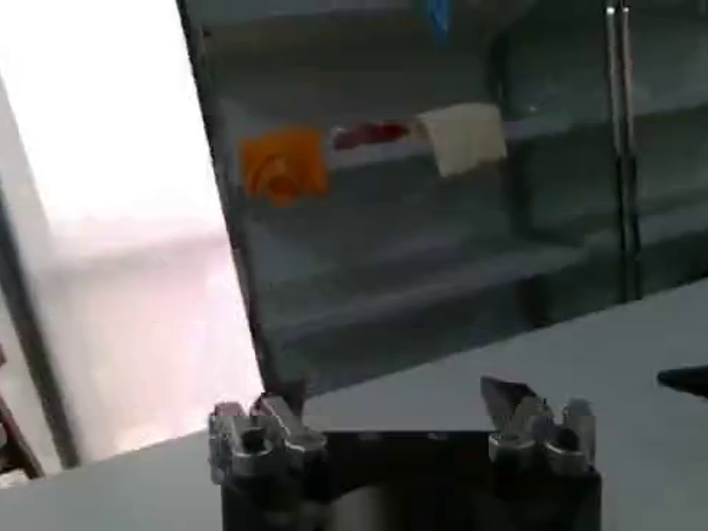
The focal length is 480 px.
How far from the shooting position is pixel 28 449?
140.2 cm

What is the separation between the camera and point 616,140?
1158 millimetres

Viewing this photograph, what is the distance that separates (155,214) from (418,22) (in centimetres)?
99.8

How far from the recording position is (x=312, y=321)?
1102mm

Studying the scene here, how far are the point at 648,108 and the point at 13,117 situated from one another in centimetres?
182.3

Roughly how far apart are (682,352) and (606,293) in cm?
121.6

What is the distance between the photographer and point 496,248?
4.783 feet

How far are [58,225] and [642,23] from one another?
6.599 ft

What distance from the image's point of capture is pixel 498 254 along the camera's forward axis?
1399 mm

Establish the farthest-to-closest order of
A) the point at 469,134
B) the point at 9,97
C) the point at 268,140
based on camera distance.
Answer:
the point at 9,97 > the point at 469,134 > the point at 268,140

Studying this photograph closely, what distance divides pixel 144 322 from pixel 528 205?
4.415 ft

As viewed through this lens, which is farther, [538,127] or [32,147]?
[32,147]

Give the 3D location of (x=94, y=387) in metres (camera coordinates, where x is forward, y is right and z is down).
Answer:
(1.611, -0.874, 0.411)

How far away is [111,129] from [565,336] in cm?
146.0

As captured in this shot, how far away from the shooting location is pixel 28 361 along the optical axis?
1543 millimetres

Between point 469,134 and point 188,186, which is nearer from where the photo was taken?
point 469,134

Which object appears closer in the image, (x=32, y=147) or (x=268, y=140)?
(x=268, y=140)

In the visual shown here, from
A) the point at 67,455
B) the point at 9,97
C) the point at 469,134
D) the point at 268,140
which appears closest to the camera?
the point at 268,140

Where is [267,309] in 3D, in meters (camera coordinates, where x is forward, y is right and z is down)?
(1.249, -0.225, 0.115)

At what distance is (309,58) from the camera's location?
1408 mm

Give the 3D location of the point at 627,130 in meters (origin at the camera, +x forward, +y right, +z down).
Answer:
(1.146, 0.672, -0.331)

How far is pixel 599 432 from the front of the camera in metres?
0.415

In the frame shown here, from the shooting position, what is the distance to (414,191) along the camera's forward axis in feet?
5.037
